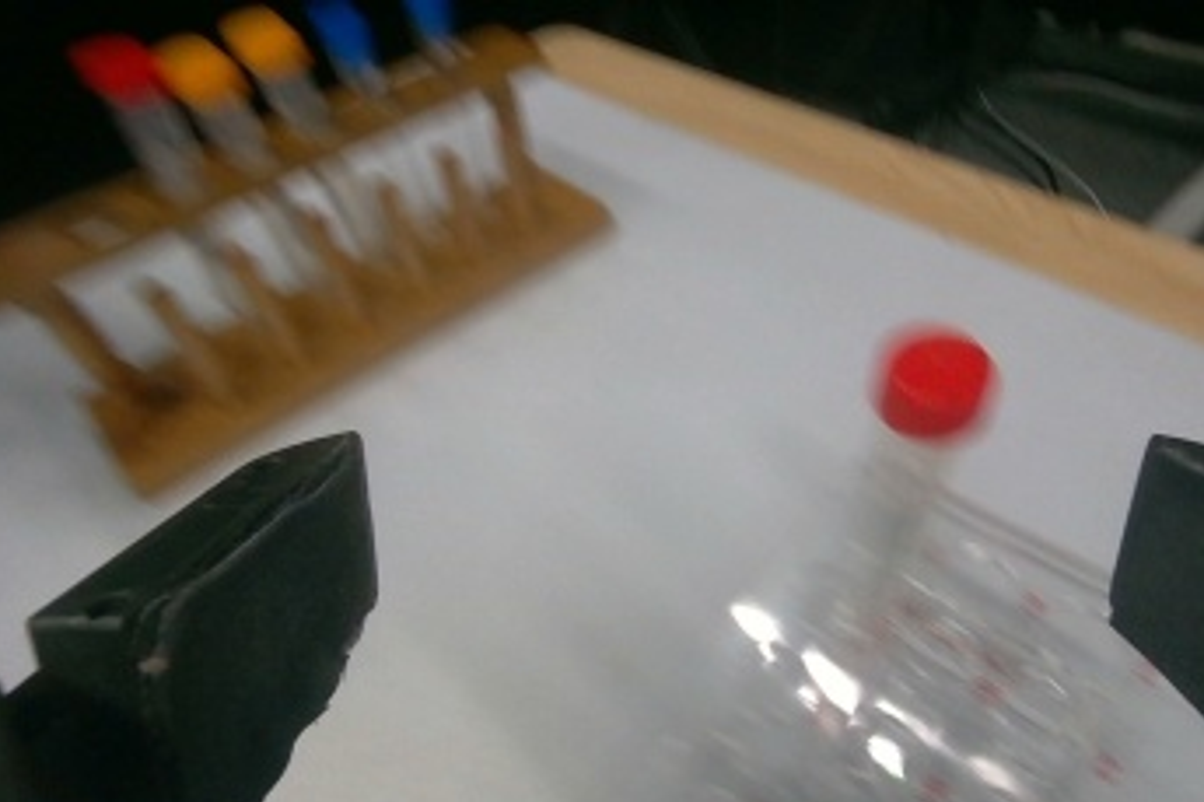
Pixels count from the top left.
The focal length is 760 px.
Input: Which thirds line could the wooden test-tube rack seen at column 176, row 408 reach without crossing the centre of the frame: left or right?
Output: left
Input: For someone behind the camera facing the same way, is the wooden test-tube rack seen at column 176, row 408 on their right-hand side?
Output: no
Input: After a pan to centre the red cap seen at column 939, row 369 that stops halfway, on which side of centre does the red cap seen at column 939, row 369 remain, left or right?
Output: right
